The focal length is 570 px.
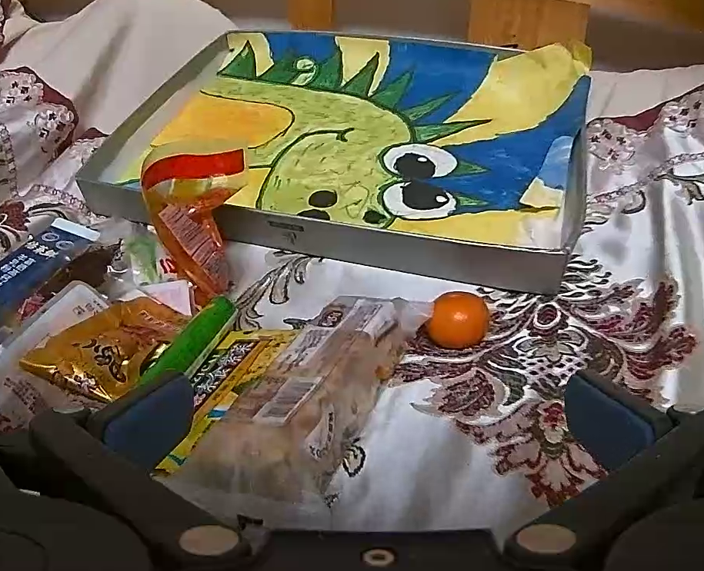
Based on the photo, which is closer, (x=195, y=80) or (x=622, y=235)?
(x=622, y=235)

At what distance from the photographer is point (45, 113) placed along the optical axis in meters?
0.441

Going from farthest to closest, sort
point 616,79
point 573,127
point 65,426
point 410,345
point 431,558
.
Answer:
1. point 616,79
2. point 573,127
3. point 410,345
4. point 65,426
5. point 431,558

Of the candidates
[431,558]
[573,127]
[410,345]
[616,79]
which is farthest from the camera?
[616,79]

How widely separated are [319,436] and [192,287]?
0.168m

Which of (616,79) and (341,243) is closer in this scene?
(341,243)

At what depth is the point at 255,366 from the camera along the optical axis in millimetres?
264

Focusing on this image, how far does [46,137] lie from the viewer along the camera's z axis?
1.447 feet

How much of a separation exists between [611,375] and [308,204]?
0.233 metres

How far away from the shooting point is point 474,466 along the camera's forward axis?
0.724 ft

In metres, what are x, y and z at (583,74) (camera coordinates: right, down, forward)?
(0.189, -0.171, 0.420)

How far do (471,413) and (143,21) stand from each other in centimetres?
51.9

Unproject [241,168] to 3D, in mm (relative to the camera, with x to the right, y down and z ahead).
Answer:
(-62, -65, 317)

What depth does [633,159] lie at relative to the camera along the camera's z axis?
1.249 ft

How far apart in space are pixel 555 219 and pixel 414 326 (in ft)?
0.423

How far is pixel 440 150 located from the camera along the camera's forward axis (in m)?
0.427

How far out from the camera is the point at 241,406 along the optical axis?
21.1 cm

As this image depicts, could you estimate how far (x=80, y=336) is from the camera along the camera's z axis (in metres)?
0.276

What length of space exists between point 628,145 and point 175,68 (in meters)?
0.424

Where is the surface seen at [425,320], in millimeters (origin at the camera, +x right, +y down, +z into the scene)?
(40, 20, 319)

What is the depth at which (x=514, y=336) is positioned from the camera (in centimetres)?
29.7

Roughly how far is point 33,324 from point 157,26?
39.8 centimetres
